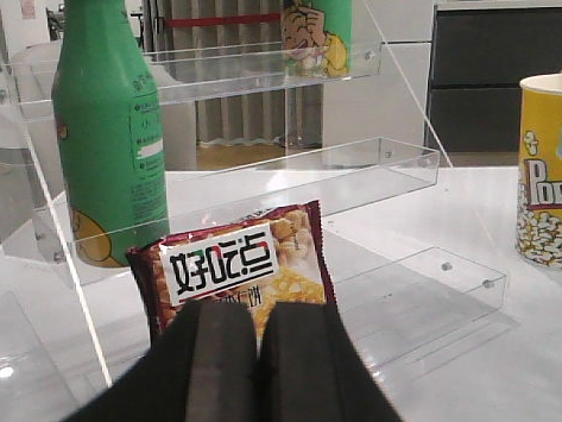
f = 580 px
[request] Estimate the extra distance from the camera to the spot at pixel (x=26, y=350) compared with the spot at pixel (x=61, y=235). (in millimetres) Answer in JSON.
[reply] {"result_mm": 127}
[request] How far is the spot at pixel (x=122, y=263) located from the spot at pixel (x=61, y=235) in millimetres? Answer in JSON.
[reply] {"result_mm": 47}
[request] Estimate how far from the lens the spot at pixel (x=516, y=246) is. (in millimetres) Answer in JSON.
[reply] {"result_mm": 632}
[request] Please tell me the depth of the spot at pixel (x=153, y=190) as seen from the camera. (in millimetres) Answer in JSON.
[reply] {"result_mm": 378}
[request] farther from camera: the spot at pixel (x=313, y=60) or the spot at pixel (x=131, y=64)? Answer in JSON.
[reply] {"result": "spot at pixel (x=313, y=60)"}
[request] Tell me the distance between the camera and the spot at pixel (x=122, y=263). (in millimetres) Answer in JSON.
[reply] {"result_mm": 376}
